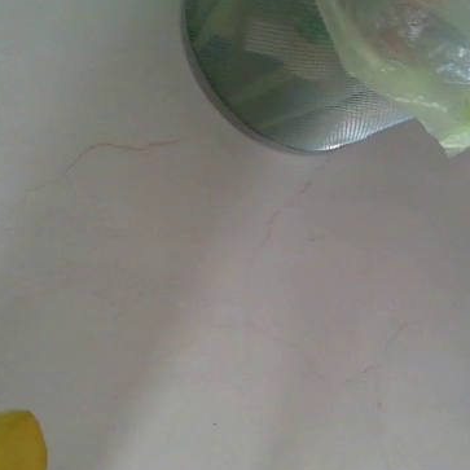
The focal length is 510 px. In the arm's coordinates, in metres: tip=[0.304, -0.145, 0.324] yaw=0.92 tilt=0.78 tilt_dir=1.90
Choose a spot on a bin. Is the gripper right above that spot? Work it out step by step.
Bin: pixel (271, 66)
Going straight down, the gripper lands at: (83, 365)
Offset right in the picture: about 0.094 m
Offset up in the picture: about 0.196 m
Picture right, in the arm's axes = (cos(yaw), sin(yaw)) = (cos(0.92), sin(0.92)) = (0.606, 0.796)
Picture up, in the arm's axes = (-sin(yaw), cos(yaw)) = (-0.796, 0.606)
Move = offset right * picture right + offset up * picture up = 0.094 * (0.606, 0.796) + 0.196 * (-0.796, 0.606) = (-0.099, 0.194) m
Target = tip + move = (0.304, -0.145) + (-0.099, 0.194) = (0.205, 0.049) m
Length of the move = sqrt((-0.099)^2 + 0.194^2) = 0.218 m
Lined up (within 0.02 m)? 0.218 >= 0.02, so no
